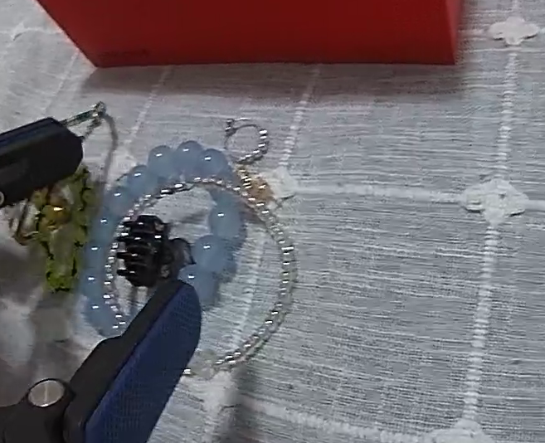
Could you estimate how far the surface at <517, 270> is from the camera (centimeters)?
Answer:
14 centimeters.
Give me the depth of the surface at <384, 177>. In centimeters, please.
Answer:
16 centimeters.
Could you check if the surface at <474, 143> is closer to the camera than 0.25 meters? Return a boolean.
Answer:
True
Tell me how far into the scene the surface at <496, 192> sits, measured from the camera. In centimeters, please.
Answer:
15 centimeters.
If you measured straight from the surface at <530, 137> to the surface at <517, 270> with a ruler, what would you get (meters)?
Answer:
0.05 meters.
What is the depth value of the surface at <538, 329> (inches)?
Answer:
5 inches.
